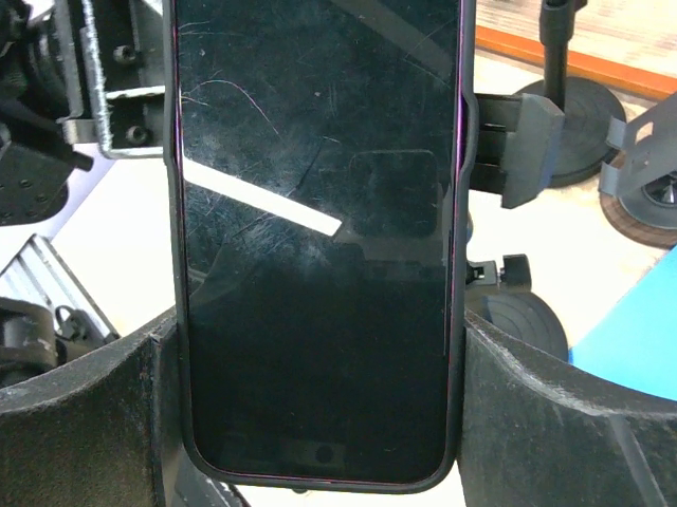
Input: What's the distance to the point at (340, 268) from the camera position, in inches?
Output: 4.4 in, roughly.
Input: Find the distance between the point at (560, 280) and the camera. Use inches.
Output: 14.9 in, roughly.
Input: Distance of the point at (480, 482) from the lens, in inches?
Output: 4.3 in from the camera.
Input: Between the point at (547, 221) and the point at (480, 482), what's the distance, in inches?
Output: My estimate is 13.2 in.
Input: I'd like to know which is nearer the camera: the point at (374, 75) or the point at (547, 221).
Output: Should be the point at (374, 75).
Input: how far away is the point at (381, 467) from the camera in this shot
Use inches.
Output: Roughly 4.7 in from the viewpoint.
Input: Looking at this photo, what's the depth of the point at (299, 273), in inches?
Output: About 4.5 in.
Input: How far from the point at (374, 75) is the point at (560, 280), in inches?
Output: 12.9 in or so.
